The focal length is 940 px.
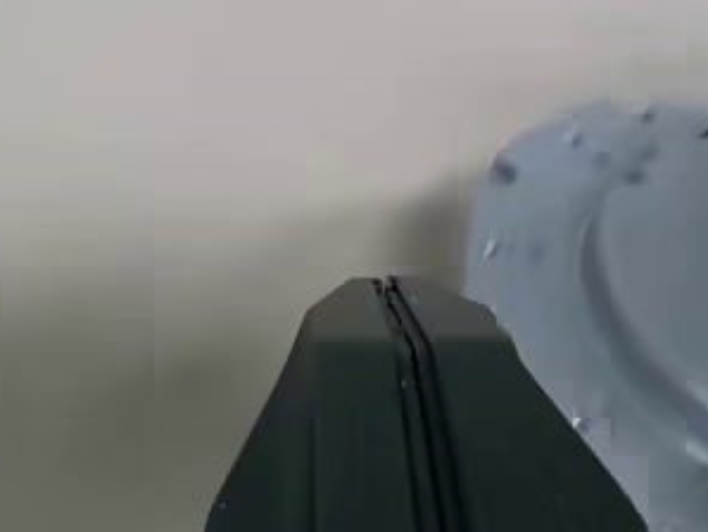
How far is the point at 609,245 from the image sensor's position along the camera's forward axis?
0.132 m

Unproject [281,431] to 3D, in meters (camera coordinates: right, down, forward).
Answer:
(-0.005, 0.012, 0.070)

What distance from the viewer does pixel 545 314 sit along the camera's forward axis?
124 mm

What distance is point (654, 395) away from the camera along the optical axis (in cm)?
11.8

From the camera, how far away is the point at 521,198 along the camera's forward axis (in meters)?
0.141

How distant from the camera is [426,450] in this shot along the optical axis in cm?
6.6

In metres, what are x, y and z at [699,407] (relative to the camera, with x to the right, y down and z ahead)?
(0.042, 0.017, 0.116)

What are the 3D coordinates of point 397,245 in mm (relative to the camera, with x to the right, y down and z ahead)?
(8, -4, 172)

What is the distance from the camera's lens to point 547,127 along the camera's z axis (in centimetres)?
15.6

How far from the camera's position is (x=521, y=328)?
0.121 m

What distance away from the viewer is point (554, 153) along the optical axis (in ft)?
0.494

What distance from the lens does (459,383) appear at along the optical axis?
2.78 inches
